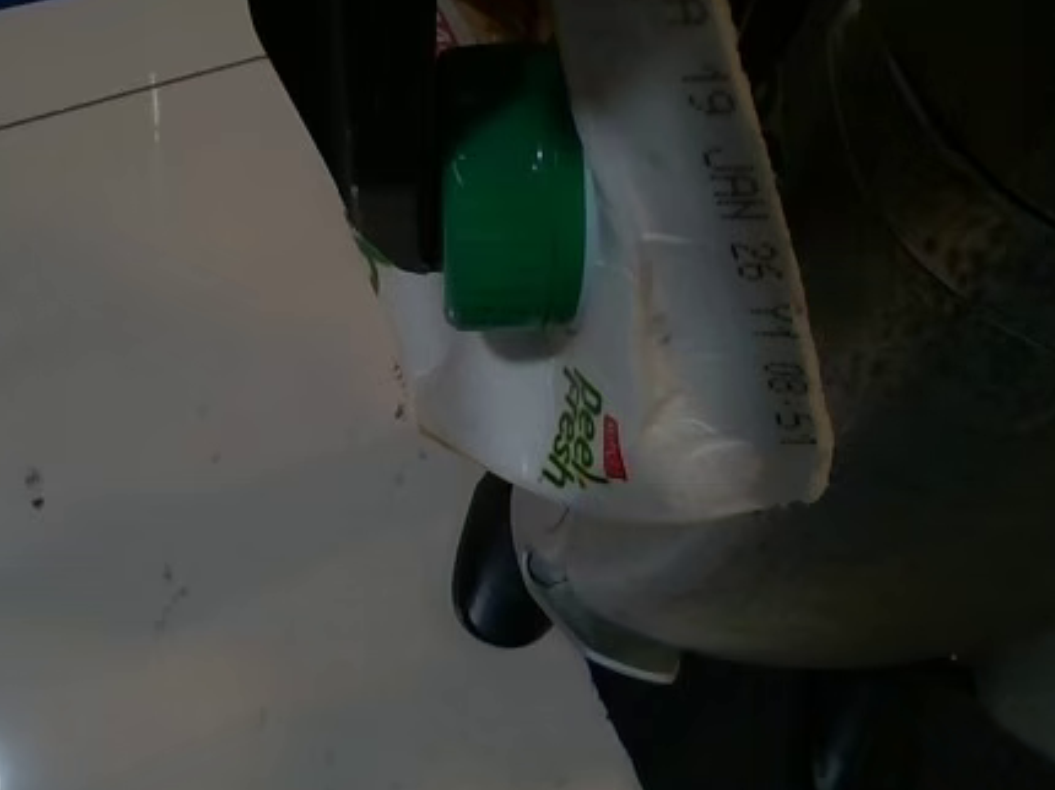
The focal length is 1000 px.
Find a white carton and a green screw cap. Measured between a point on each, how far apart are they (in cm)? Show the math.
White carton: at (673, 273), depth ≈ 8.2 cm
Green screw cap: at (509, 222), depth ≈ 8.4 cm
Offset in the image plane ≈ 1.4 cm
Depth offset = 8.4 − 8.2 = 0.2 cm
Straight-line distance = √(offset in the image plane² + depth offset²) = √(1.4² + 0.2²) = 1.4 cm
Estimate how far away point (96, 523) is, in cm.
59.4
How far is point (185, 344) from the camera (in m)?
0.608
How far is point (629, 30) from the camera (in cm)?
7.3
